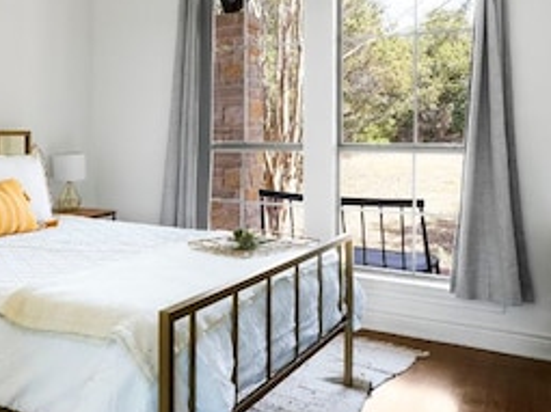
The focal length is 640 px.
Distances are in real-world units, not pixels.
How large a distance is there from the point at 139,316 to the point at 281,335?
778mm

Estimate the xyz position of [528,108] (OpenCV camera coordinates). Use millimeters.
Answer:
(1269, -531, 3755)

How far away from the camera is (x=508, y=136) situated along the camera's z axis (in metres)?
3.75

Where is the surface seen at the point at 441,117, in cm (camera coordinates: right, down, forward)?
(91, -53, 400)

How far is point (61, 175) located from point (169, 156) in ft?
2.53

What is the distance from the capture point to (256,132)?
14.7 ft

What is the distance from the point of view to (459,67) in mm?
3951

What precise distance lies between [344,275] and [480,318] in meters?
1.15

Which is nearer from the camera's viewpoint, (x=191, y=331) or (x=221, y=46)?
(x=191, y=331)

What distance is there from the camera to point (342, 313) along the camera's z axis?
3077 millimetres

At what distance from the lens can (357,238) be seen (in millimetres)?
4338

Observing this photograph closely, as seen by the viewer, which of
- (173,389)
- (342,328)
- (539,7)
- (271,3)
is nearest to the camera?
(173,389)

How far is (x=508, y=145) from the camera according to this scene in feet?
12.3

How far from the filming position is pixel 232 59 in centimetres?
448

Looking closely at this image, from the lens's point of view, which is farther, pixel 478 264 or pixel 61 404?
pixel 478 264

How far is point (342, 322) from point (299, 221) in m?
1.38

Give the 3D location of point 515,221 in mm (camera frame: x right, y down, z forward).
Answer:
(1187, 55, 3776)

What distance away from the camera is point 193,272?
2345 mm

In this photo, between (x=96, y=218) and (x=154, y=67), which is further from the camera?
(x=154, y=67)

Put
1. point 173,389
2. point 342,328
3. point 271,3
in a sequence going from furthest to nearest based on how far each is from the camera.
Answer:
point 271,3, point 342,328, point 173,389

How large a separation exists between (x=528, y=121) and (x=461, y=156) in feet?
1.25

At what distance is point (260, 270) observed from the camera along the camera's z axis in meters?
2.37

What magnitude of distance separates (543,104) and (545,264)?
830 millimetres
